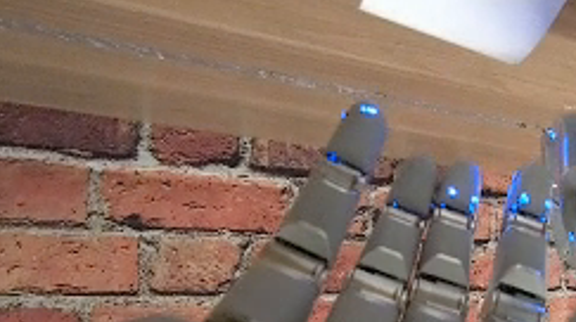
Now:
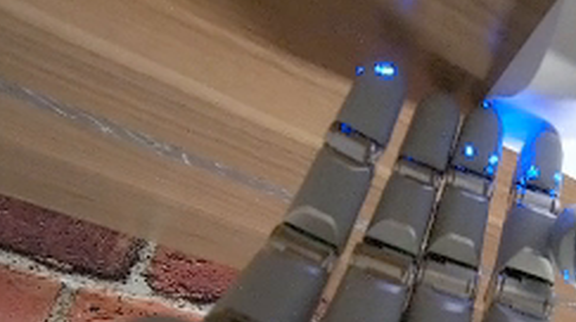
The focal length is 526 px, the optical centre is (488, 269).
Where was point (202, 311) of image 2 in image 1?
[203, 171]
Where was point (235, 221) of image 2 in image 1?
[208, 93]
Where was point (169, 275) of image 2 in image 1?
[168, 147]
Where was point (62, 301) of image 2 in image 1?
[94, 182]
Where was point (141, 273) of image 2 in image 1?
[145, 149]
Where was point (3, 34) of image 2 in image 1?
out of view
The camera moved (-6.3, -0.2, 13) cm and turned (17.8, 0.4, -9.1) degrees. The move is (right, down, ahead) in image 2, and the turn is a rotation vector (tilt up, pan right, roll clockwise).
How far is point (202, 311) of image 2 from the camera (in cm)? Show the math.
Same point in image 1: (203, 171)
Lens distortion: small, but non-square pixels can throw off triangulation
Depth: about 49.7 cm
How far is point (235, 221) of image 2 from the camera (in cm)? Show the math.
Same point in image 1: (208, 93)
Lens distortion: small, but non-square pixels can throw off triangulation
Depth: about 35.9 cm
